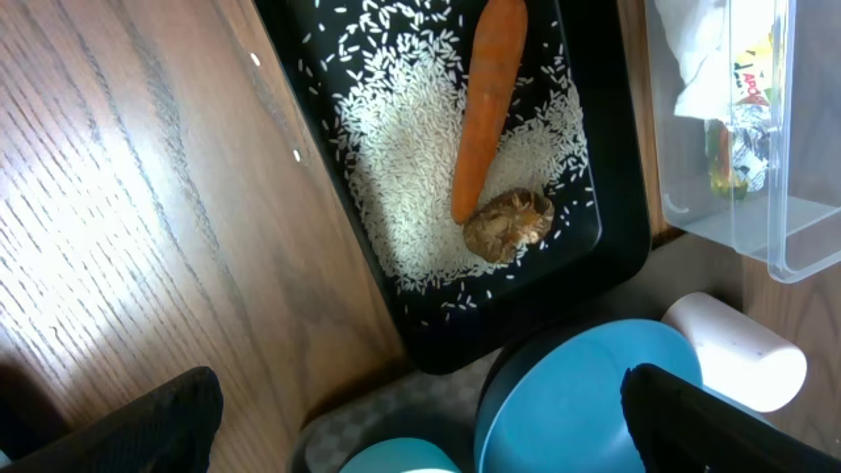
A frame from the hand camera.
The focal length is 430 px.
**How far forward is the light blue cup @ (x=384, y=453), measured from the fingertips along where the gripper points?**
5.2 inches

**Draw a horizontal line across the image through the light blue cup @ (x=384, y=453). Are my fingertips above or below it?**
above

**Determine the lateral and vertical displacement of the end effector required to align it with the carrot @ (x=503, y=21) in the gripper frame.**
right by 1.7 inches; up by 3.0 inches

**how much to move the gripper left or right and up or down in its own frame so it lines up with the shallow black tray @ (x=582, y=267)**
right by 4.8 inches; down by 3.6 inches

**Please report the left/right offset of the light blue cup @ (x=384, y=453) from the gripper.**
left by 1.1 inches

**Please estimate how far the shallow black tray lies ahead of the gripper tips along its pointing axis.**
8.4 inches

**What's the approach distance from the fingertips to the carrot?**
7.6 inches

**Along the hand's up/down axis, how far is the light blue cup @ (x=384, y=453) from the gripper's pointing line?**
down by 7.8 inches

